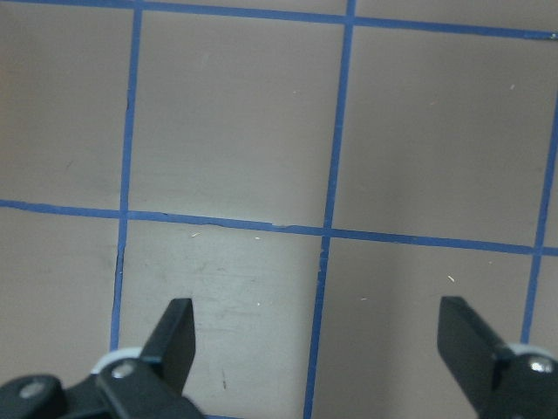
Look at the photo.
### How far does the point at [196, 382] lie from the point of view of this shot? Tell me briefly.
I'd estimate 48 centimetres.

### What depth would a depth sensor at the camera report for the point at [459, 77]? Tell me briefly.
Close to 45 centimetres.

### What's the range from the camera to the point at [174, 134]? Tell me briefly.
It's roughly 46 centimetres from the lens.

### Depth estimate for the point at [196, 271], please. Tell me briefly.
About 47 centimetres.

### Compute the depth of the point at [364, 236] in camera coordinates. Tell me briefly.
Maybe 46 centimetres.

